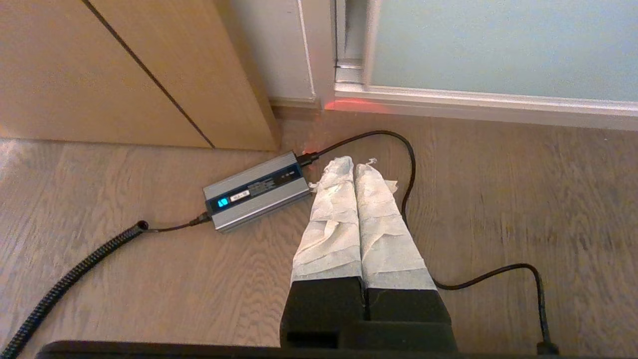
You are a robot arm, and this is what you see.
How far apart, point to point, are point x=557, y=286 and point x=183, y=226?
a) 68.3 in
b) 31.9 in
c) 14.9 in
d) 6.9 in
b
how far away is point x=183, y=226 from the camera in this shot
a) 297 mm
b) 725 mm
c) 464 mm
b
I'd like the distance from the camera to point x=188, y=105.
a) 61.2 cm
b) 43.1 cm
a
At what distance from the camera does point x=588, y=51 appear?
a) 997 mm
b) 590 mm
b
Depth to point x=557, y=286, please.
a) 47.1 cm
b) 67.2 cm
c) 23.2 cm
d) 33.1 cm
b
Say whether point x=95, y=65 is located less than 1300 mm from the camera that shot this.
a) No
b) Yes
b
